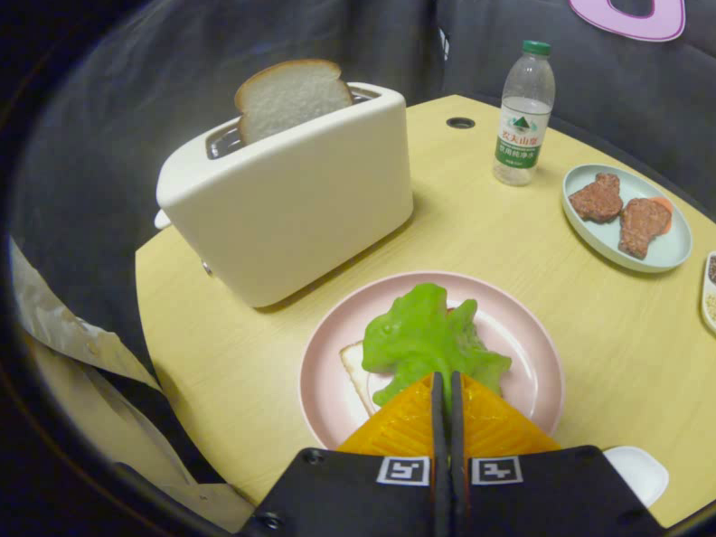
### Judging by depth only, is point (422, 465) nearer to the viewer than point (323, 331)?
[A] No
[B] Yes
[B] Yes

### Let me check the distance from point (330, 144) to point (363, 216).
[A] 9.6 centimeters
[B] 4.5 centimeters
[A] 9.6 centimeters

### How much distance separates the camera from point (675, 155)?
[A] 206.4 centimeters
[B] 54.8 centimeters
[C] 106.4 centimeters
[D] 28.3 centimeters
[D] 28.3 centimeters

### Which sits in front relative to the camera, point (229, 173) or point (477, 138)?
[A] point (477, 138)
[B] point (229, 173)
[B] point (229, 173)

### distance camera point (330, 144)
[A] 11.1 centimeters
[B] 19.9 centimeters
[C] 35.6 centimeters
[B] 19.9 centimeters

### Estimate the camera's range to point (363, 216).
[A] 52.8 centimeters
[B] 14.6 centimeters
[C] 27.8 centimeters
[C] 27.8 centimeters

